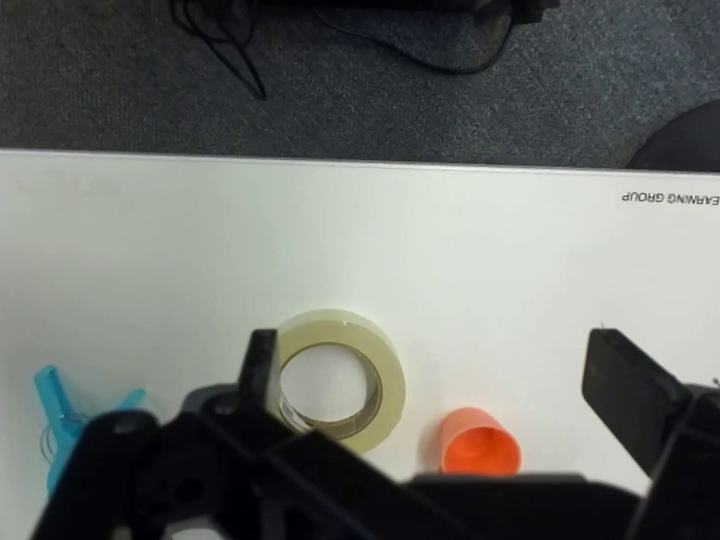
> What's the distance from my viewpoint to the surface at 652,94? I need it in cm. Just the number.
119
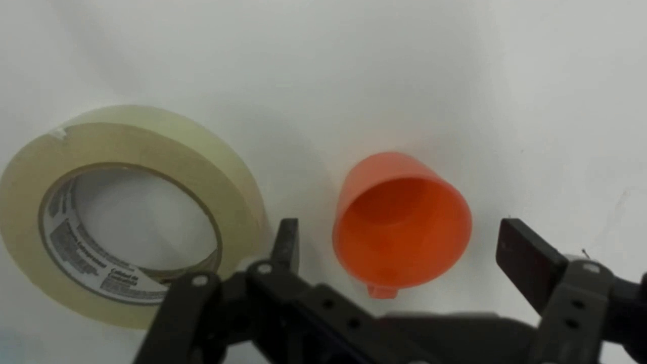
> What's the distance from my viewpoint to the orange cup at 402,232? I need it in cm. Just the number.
20
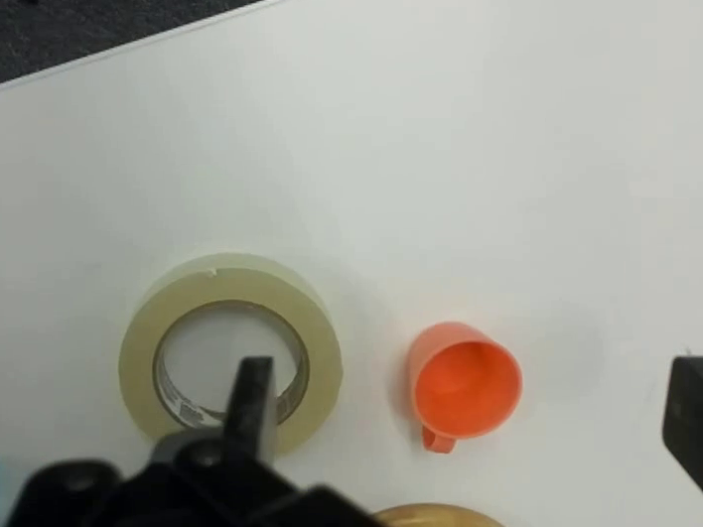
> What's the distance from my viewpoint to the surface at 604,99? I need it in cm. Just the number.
39
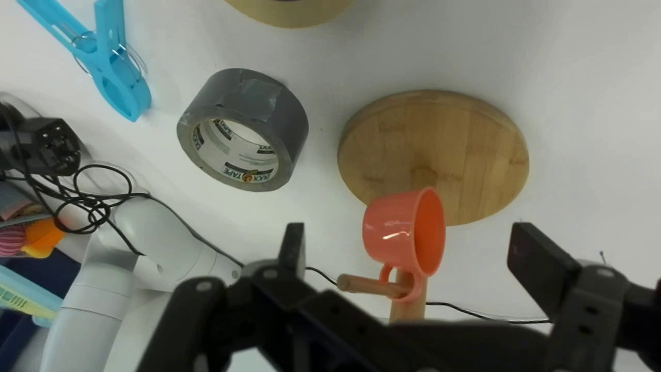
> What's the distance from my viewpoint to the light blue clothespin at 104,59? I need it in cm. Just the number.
30
